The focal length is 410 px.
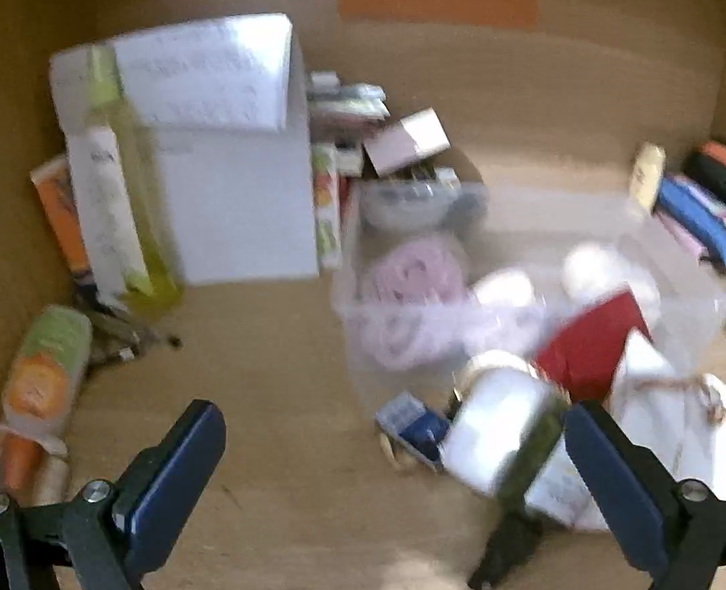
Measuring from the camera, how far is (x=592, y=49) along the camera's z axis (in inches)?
13.84

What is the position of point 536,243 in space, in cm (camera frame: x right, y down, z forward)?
(16.0, -4.8, 35.6)

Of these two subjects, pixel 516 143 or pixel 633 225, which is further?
pixel 516 143

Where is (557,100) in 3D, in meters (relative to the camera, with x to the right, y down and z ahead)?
(0.216, -0.221, 0.390)

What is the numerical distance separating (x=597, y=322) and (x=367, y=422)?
14.3 cm

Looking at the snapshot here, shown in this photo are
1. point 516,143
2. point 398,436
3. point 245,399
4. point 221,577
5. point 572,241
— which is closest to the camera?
point 221,577

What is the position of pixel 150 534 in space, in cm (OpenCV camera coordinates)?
(-4.3, 4.7, 6.3)

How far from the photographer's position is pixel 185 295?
328 mm

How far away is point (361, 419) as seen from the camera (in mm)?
235

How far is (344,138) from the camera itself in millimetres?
309

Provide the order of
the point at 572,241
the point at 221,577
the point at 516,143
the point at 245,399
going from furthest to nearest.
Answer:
1. the point at 516,143
2. the point at 572,241
3. the point at 245,399
4. the point at 221,577

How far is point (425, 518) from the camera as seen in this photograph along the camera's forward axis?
184 mm

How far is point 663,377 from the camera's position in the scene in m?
0.171

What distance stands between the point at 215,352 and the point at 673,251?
353 mm

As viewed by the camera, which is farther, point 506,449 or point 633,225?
point 633,225

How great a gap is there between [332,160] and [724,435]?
321 millimetres

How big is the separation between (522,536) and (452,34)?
415mm

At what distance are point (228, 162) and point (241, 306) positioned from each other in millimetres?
112

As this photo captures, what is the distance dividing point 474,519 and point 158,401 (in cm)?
20.6

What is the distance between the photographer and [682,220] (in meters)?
0.373

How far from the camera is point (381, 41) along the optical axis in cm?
34.4

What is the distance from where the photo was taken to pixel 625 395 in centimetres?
18.1

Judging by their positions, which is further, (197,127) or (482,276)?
(482,276)
